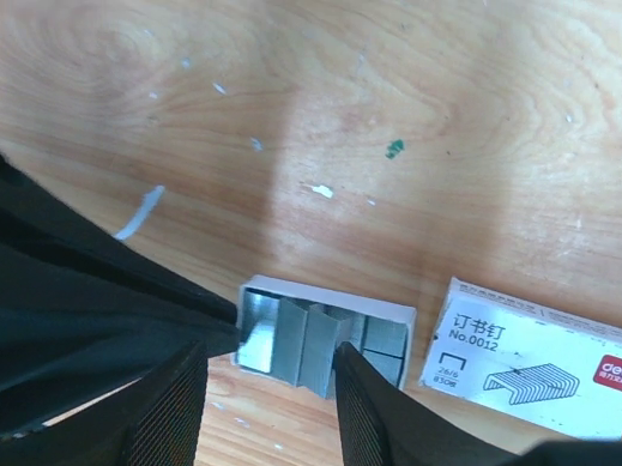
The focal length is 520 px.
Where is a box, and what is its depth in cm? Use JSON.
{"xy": [521, 358], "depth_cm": 13.9}
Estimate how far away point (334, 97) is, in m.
0.153
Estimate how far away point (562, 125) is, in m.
0.136
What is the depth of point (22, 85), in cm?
18.9
